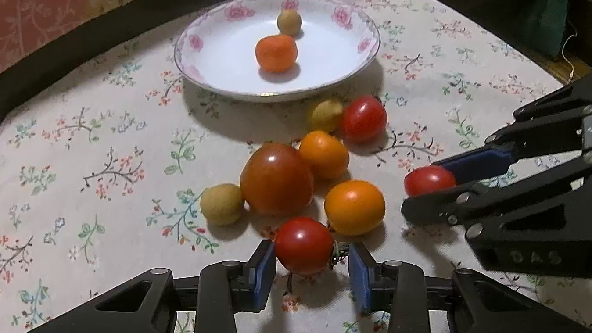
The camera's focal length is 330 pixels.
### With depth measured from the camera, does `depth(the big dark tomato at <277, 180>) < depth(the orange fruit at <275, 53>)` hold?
yes

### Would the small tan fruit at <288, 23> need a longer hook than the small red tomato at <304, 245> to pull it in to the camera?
yes

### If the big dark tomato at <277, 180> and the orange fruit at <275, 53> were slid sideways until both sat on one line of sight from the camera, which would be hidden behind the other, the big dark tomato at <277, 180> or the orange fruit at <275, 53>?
the orange fruit

